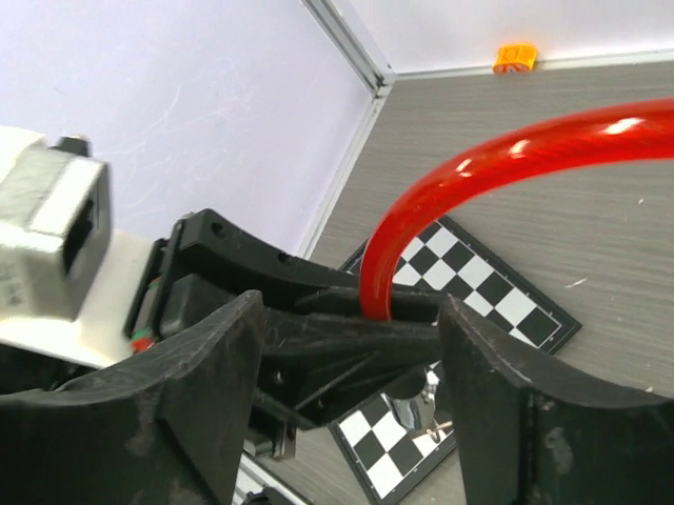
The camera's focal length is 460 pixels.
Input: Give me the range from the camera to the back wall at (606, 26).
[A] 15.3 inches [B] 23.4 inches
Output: B
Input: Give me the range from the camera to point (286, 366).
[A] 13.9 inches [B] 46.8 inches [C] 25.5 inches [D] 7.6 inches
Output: D
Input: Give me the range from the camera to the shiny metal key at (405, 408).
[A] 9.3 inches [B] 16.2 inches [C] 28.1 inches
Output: A
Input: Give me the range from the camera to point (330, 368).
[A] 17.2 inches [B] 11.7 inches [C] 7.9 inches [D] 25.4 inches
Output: C
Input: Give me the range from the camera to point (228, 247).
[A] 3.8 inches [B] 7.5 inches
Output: B
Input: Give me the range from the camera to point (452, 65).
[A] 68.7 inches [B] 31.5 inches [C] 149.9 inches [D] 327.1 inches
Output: B
